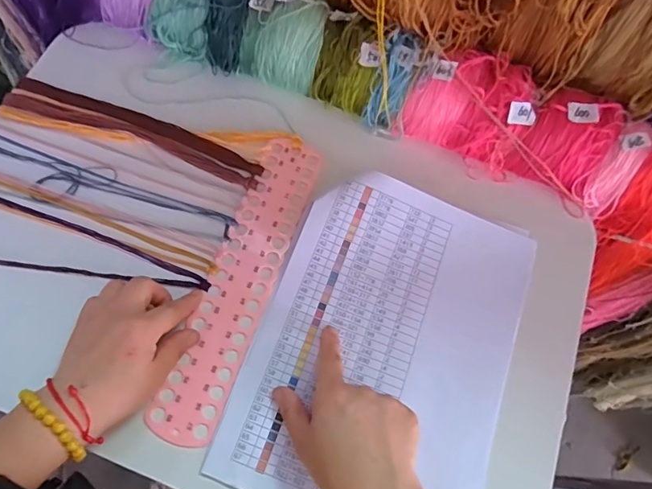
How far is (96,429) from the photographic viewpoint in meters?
0.30

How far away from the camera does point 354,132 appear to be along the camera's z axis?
1.586ft

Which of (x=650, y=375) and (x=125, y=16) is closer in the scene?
(x=125, y=16)

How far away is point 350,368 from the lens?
39.4cm

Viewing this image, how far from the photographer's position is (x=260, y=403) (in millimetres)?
371

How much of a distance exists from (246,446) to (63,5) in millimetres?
463

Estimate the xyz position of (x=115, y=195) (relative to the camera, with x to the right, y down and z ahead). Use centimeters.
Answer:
(-19.6, -4.5, 42.4)

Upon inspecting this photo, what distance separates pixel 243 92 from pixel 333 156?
0.396 ft

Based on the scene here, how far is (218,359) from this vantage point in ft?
1.25

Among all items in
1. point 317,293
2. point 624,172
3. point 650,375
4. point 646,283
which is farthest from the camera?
point 650,375

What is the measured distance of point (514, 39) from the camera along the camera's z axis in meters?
0.44

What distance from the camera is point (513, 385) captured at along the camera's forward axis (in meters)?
0.41

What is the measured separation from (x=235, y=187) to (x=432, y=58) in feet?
0.71

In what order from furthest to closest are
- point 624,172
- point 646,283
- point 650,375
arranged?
1. point 650,375
2. point 646,283
3. point 624,172

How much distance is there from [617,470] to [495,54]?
57.44 inches

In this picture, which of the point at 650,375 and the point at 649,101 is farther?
the point at 650,375

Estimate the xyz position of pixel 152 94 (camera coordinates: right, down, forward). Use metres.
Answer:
(-0.178, -0.152, 0.473)

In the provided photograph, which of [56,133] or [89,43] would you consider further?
[89,43]

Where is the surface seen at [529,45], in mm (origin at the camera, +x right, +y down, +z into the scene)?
(180, -177, 441)

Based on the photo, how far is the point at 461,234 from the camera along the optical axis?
0.45 m

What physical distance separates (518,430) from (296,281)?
224 millimetres

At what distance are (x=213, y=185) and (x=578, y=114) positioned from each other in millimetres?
340

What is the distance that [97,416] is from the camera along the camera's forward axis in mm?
299
